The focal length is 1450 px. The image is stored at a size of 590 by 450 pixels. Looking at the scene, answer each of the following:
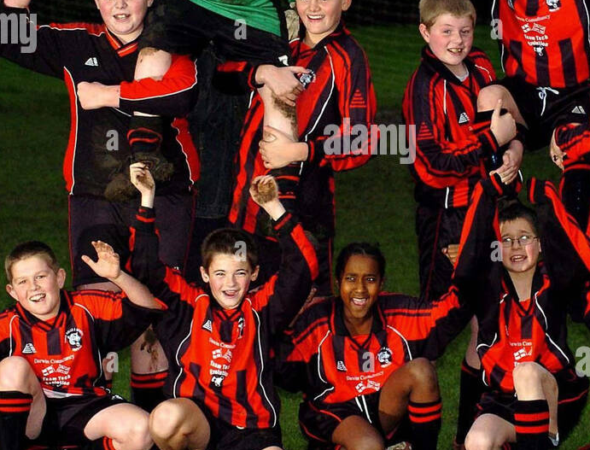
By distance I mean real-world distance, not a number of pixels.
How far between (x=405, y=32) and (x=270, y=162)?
15.6m

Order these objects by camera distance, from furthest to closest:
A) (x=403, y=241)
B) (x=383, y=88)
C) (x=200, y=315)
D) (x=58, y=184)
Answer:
(x=383, y=88) → (x=58, y=184) → (x=403, y=241) → (x=200, y=315)

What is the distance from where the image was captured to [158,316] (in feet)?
17.3

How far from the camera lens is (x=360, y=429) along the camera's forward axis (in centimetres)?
526

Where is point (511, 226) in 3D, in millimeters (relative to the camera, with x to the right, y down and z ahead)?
(804, 7, 5343)

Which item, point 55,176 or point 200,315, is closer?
point 200,315

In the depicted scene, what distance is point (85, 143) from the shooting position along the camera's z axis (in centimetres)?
574

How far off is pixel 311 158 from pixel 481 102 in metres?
0.69

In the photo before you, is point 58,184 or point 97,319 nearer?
point 97,319

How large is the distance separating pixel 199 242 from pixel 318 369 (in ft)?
2.79

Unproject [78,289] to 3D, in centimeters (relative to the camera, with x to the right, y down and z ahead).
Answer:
(-82, 24, 553)

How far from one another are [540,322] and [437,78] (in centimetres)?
102

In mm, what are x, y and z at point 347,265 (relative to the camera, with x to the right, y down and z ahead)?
(191, 150, 5325)

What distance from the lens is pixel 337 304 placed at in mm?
5440

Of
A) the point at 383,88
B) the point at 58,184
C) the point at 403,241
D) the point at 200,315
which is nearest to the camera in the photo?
the point at 200,315

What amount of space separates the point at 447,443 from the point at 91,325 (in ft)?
5.09

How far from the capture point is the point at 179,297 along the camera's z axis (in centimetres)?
528

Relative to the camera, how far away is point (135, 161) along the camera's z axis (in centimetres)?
522

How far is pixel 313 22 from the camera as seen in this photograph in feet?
18.1

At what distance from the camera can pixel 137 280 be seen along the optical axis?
17.0 ft

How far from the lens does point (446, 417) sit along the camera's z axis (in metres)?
6.24

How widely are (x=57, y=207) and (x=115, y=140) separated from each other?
18.3 feet

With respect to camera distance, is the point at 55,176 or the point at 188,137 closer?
the point at 188,137
